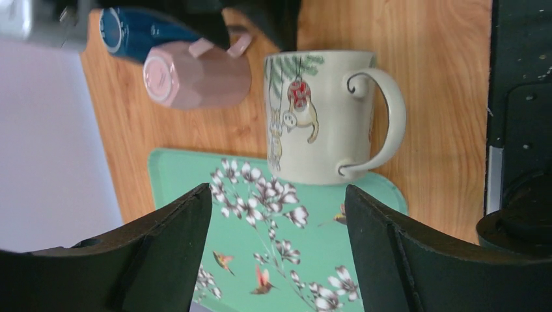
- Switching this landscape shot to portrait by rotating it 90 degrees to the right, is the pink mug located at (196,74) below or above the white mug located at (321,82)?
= above
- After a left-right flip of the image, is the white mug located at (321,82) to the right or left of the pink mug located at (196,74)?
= left
